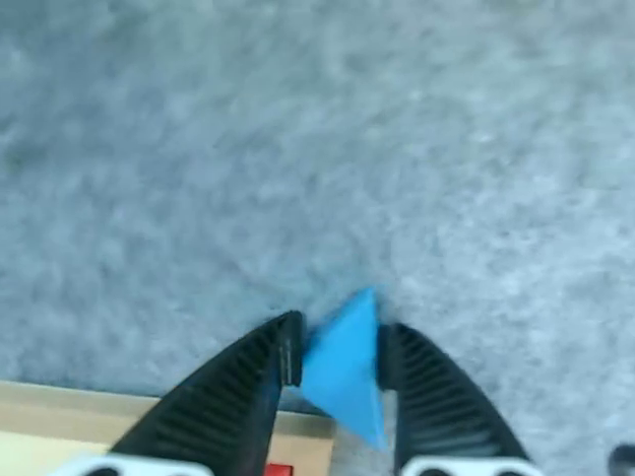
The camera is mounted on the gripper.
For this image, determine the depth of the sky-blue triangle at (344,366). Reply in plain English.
Depth: 0.11 meters.
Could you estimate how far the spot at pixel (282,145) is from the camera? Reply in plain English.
The spot at pixel (282,145) sits about 0.10 meters away.
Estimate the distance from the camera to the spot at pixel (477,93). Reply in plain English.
I'd estimate 0.10 meters.
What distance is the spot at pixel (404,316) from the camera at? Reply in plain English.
It's 0.12 meters away.
